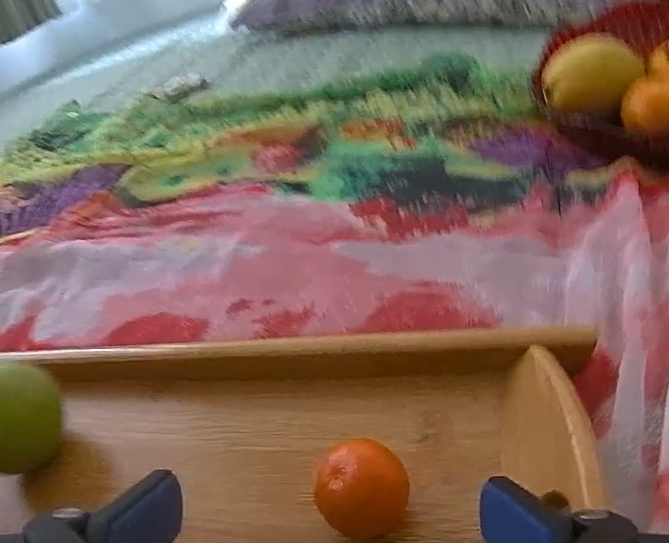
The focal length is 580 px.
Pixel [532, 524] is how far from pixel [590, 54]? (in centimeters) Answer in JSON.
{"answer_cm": 39.7}
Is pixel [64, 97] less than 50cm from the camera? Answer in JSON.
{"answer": false}
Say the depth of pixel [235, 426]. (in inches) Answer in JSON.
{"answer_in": 10.2}
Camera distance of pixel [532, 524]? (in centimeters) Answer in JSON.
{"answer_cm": 9.7}
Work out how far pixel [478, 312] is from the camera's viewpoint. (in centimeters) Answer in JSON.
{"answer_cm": 29.1}
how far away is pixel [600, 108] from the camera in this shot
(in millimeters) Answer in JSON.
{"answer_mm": 393}
